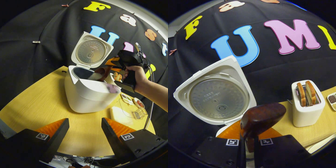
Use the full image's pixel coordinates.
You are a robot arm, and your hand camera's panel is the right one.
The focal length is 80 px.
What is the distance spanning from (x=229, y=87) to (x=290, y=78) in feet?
1.440

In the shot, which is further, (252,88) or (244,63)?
(252,88)

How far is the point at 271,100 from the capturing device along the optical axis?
1.914ft

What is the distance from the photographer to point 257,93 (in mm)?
568

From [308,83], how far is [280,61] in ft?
0.893

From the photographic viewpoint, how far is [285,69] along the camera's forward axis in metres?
0.463

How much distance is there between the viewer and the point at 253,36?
0.391m

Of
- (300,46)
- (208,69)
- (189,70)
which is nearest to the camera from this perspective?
(208,69)

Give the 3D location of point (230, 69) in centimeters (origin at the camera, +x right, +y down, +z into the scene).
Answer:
(-5.5, -4.1, 18.0)

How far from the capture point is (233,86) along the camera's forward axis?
0.209 metres

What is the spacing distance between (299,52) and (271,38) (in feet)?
0.704

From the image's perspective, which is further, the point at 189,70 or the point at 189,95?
the point at 189,70

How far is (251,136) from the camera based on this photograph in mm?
68

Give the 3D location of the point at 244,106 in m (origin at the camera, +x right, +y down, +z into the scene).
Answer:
(-0.026, 0.091, 0.252)

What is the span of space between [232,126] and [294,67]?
514 millimetres

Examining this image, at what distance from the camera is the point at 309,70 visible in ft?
1.394

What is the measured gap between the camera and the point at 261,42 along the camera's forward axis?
0.405 metres

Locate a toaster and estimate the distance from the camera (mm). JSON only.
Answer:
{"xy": [307, 112], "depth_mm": 192}
